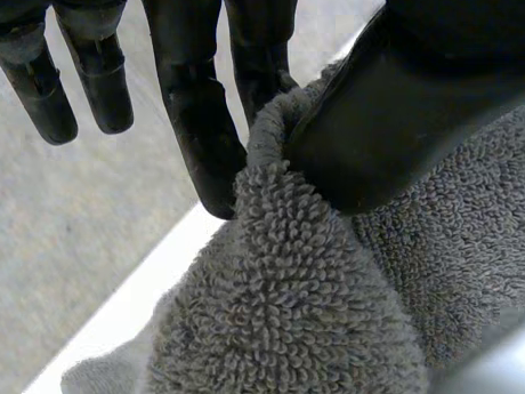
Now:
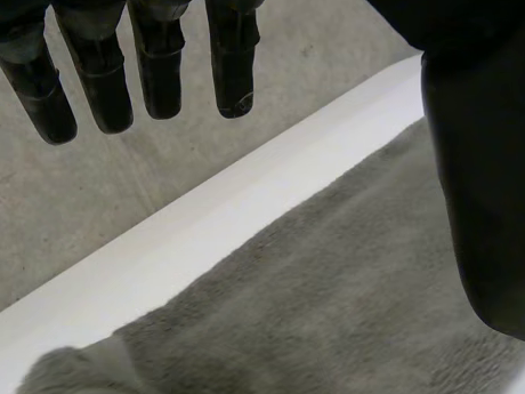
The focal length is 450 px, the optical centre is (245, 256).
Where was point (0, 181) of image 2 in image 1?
[68, 178]
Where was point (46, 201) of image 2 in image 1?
[115, 188]
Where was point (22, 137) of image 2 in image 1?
[77, 130]
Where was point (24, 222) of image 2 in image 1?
[101, 213]
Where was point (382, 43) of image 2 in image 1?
out of view
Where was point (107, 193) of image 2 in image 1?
[171, 166]
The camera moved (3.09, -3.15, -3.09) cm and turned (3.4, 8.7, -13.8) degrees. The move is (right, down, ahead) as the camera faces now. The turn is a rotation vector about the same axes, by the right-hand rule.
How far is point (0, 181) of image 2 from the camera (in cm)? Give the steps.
Match in image 1: (68, 178)
Lens distortion: small
With the camera's turn undone = (68, 178) rotated by (-3.4, -8.7, 13.8) degrees = (10, 150)
Parallax in y = 150 - 181 = -31 px
Pixels from centre = 150 - 256 = -106 px
Depth = (focal length × move down - pixels from centre × move ahead) / parallax = (450 × (-3.15) - (-106) × (-3.09)) / (-31) = (-1417.5 - 327.54) / (-31) = -1745.04 / (-31) = 56.3 cm
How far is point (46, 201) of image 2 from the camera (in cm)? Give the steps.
Match in image 1: (115, 188)
Lens distortion: small
With the camera's turn undone = (115, 188) rotated by (-3.4, -8.7, 13.8) degrees = (57, 173)
Parallax in y = 173 - 201 = -28 px
Pixels from centre = 173 - 256 = -83 px
Depth = (focal length × move down - pixels from centre × move ahead) / parallax = (450 × (-3.15) - (-83) × (-3.09)) / (-28) = (-1417.5 - 256.47) / (-28) = -1673.97 / (-28) = 59.8 cm
